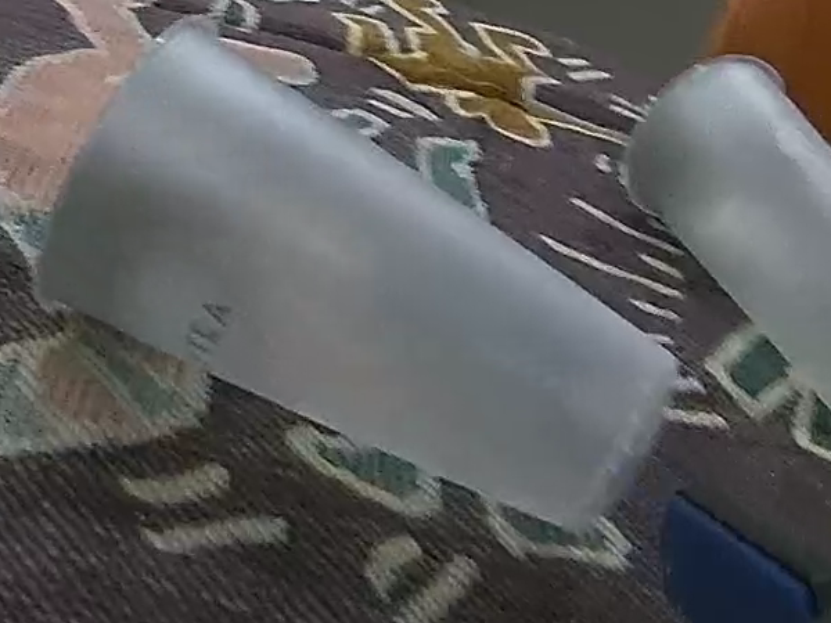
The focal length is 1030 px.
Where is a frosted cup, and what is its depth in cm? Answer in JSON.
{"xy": [226, 220], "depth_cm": 23.2}
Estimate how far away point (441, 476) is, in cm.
25.8
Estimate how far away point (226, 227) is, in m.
0.232
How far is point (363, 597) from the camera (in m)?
0.219
